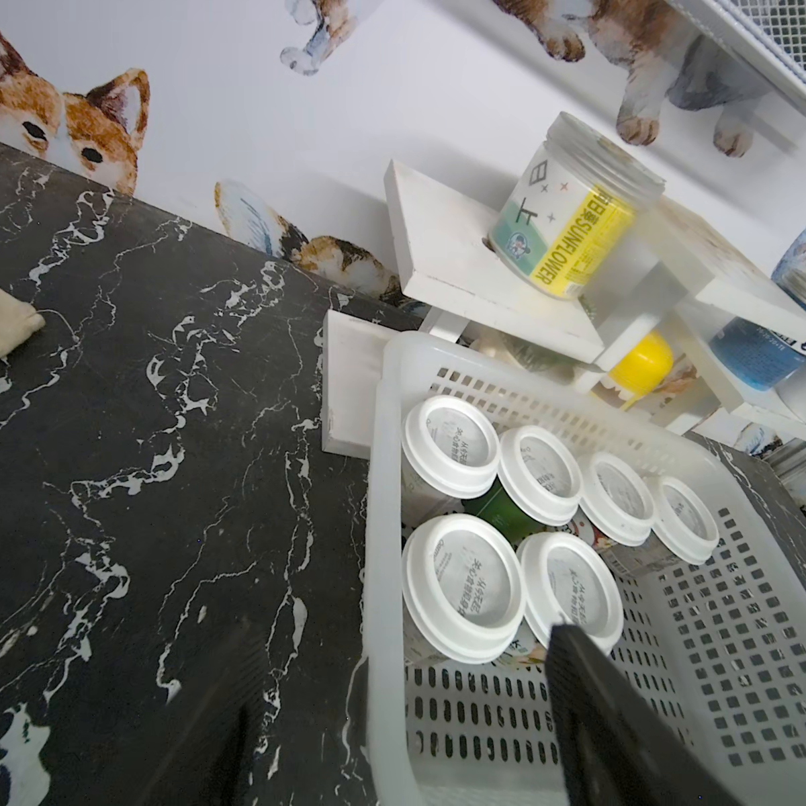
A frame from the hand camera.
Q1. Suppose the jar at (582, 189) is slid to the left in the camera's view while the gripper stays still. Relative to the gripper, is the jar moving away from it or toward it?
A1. Toward it.

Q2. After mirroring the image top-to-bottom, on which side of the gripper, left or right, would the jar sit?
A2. Right.

